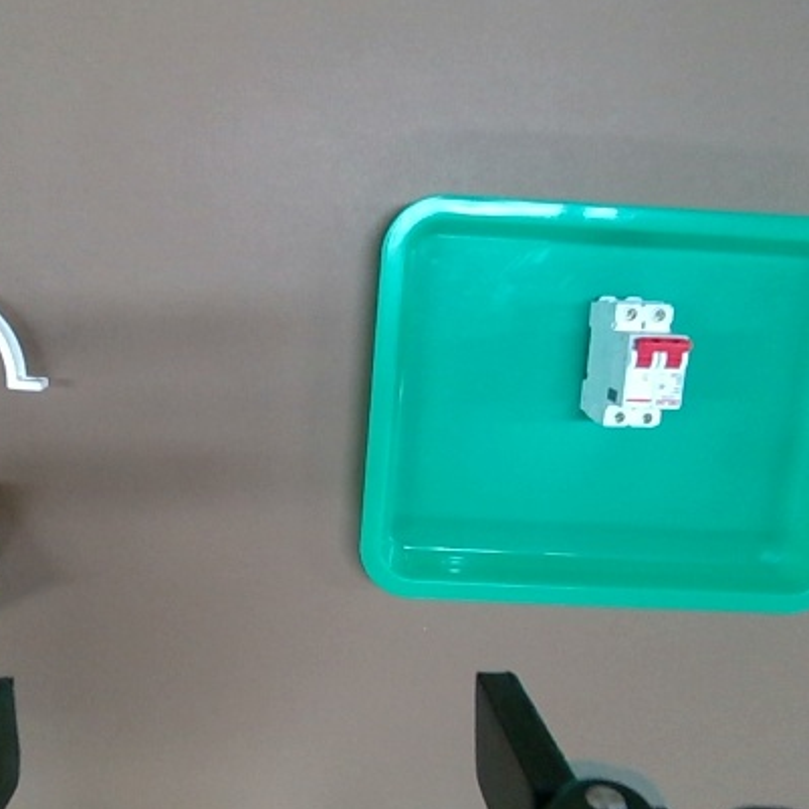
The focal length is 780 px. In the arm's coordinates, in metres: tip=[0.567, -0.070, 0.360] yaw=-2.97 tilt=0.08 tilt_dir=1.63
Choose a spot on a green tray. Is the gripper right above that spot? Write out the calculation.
Green tray: at (495, 503)
Spot straight below the gripper: (280, 386)
Offset right in the picture ≈ 0.148 m
Offset up in the picture ≈ -0.084 m
Picture right, in the arm's axes = (cos(yaw), sin(yaw)) = (cos(-2.97), sin(-2.97)) = (-0.985, -0.171)
Picture up, in the arm's axes = (-sin(yaw), cos(yaw)) = (0.171, -0.985)
Move = offset right × picture right + offset up × picture up = 0.148 × (-0.985, -0.171) + (-0.084) × (0.171, -0.985) = (-0.160, 0.057) m
Goal = tip + move = (0.567, -0.070) + (-0.160, 0.057) = (0.407, -0.013) m
Length of the move = √((-0.160)² + 0.057²) = 0.170 m
Lined up (within 0.02 m)? 0.170 ≥ 0.02, so no
